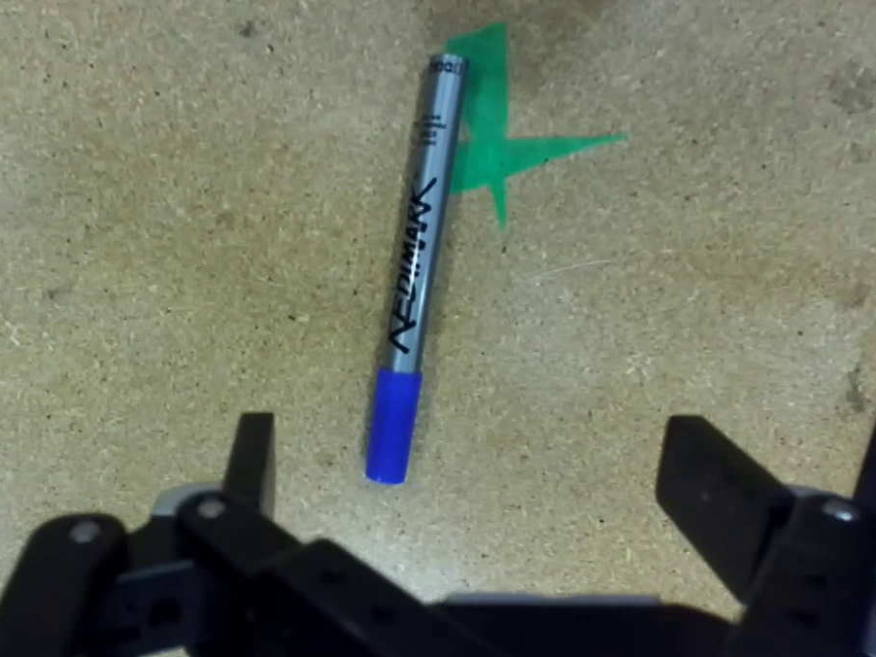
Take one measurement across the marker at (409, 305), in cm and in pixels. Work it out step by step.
Actual size ≈ 16.8 cm
Endpoints: (383, 482), (447, 54)
Apparent size = sqrt((447 - 383)^2 + (482 - 54)^2) = 433 px
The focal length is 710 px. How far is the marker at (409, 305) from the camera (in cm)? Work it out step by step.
Distance = focal length * actual size / apparent size = 710 * 16.8 / 433 = 27.5 cm
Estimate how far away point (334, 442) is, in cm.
30.6
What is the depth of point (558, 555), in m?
0.314
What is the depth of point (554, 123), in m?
0.284
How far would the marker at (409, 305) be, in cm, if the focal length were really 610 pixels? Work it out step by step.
Distance = focal length * actual size / apparent size = 610 * 16.8 / 433 = 23.7 cm
